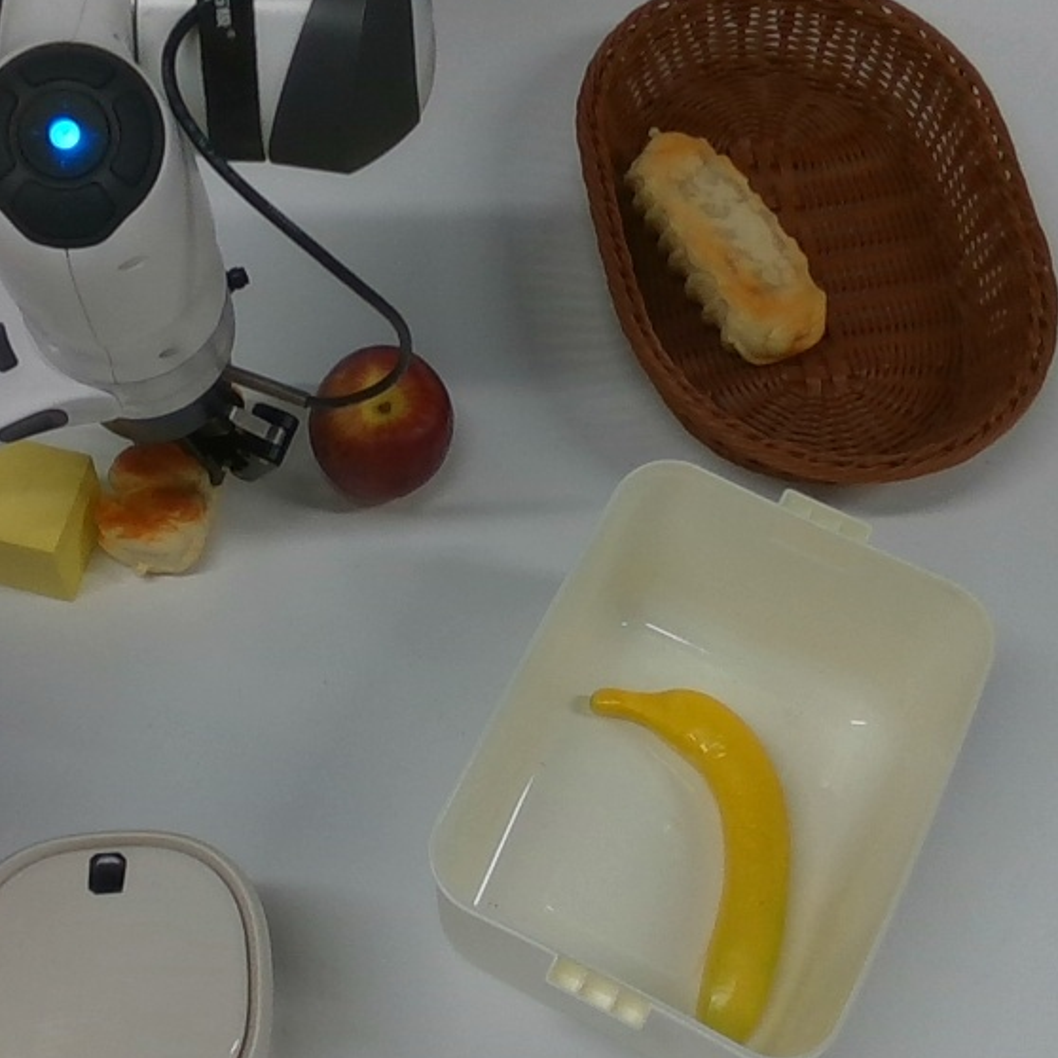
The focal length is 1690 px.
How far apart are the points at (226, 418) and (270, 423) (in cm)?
2.5
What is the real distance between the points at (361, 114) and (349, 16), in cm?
3.6
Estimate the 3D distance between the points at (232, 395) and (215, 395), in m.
0.029
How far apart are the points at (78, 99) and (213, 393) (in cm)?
21.5
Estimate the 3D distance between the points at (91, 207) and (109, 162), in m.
0.017
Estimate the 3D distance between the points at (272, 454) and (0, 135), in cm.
27.2
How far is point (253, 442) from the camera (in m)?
0.845
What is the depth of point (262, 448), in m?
0.835
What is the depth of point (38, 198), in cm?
58.7
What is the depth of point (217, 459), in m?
0.881
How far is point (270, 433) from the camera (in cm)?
83.5
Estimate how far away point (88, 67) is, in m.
0.589
